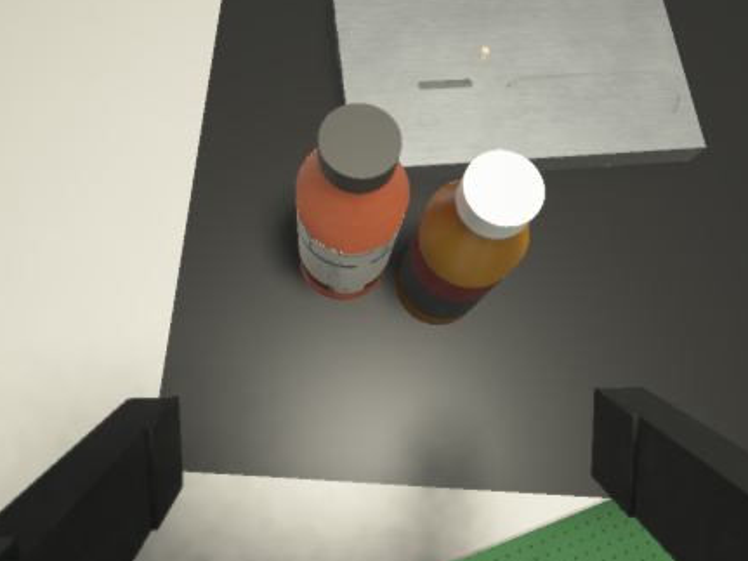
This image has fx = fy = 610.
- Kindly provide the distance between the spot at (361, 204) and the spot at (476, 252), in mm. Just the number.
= 49
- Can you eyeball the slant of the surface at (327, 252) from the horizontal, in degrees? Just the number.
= 90
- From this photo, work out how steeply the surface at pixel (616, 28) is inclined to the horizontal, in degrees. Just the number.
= 0
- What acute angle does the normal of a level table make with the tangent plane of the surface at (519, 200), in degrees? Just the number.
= 90
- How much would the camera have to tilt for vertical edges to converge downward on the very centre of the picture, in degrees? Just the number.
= 17
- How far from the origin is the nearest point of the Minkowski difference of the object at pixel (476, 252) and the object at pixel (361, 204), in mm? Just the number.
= 7
